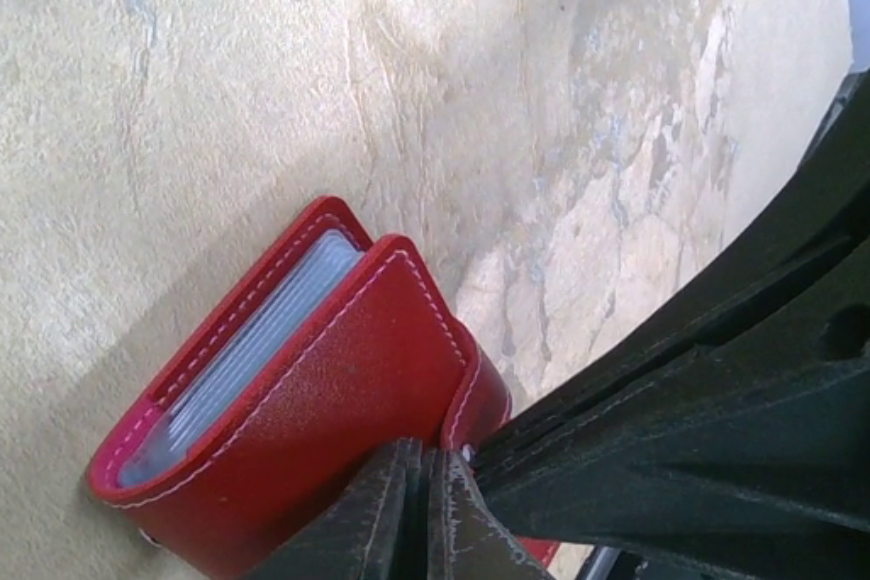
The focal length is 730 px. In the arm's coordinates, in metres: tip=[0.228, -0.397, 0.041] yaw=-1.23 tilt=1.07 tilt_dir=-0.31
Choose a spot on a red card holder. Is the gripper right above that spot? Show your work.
Red card holder: at (377, 377)
Going straight down, the gripper lands at: (423, 459)
Offset right in the picture: about -0.008 m
Offset up in the picture: about 0.018 m
Picture right, in the arm's axes = (cos(yaw), sin(yaw)) = (cos(-1.23), sin(-1.23)) = (0.334, -0.942)
Picture up, in the arm's axes = (-sin(yaw), cos(yaw)) = (0.942, 0.334)
Move = offset right * picture right + offset up * picture up = -0.008 * (0.334, -0.942) + 0.018 * (0.942, 0.334) = (0.014, 0.014) m
Target = tip + move = (0.228, -0.397) + (0.014, 0.014) = (0.242, -0.383) m
Distance to move = sqrt(0.014^2 + 0.014^2) = 0.01980 m
Lined up (within 0.02 m)? 0.01980 < 0.02, so yes
